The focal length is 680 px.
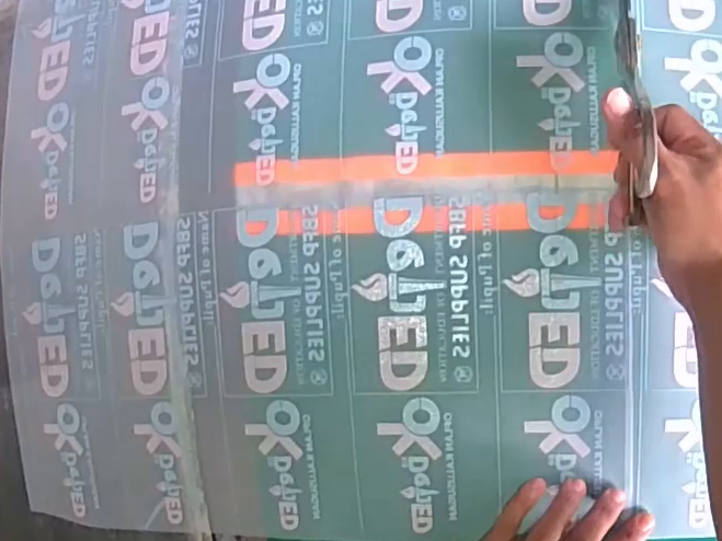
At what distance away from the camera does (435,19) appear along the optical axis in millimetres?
430

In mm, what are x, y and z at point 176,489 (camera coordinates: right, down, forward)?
(-146, 157, 481)

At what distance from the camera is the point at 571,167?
411 millimetres

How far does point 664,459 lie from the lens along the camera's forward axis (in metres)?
0.40

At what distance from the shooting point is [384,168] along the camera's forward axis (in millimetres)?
438

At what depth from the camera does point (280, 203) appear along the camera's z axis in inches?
17.96

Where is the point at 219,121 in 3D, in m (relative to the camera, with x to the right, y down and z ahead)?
(-0.105, -0.108, 0.470)

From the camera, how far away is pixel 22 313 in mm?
519

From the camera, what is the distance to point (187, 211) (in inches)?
18.75

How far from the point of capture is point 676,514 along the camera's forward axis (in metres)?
0.39

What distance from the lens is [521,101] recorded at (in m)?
0.42

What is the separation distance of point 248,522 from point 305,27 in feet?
1.15

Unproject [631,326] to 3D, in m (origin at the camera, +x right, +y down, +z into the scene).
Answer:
(0.170, 0.033, 0.401)

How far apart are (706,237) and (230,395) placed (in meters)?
0.33
